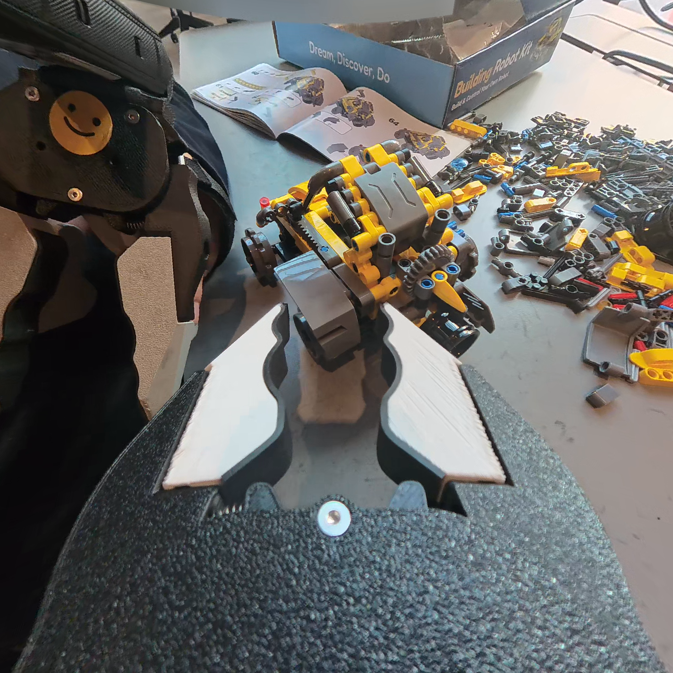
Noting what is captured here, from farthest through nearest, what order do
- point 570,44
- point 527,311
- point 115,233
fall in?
1. point 570,44
2. point 527,311
3. point 115,233

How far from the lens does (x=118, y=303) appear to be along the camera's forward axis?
0.770 feet

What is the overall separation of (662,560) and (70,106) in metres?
0.327

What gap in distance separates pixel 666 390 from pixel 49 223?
349 mm

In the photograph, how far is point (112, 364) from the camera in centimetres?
23.8

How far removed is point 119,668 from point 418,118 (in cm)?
44.6

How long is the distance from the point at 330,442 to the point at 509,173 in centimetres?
29.4

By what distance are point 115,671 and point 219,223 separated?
20.0 cm

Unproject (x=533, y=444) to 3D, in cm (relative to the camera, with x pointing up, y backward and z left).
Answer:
(-2.6, -7.0, -4.8)

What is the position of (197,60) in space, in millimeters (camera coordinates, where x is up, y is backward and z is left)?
(456, -473, 230)

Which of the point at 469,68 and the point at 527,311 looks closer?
the point at 527,311

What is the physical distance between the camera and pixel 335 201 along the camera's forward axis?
0.137 meters

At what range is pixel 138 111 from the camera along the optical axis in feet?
0.406

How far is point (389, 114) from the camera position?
0.334m

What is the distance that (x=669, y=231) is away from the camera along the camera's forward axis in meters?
0.202

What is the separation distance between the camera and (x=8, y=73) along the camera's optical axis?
17.0 cm

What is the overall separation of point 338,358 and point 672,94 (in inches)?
20.63

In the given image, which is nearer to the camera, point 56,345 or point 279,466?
point 279,466

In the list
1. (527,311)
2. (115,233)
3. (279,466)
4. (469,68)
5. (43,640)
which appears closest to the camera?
(43,640)

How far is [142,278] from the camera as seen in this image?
5.33 inches

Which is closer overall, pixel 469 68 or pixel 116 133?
pixel 116 133

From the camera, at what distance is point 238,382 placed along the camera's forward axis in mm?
87

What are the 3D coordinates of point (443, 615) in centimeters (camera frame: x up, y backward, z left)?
(-4.0, -4.1, -1.5)
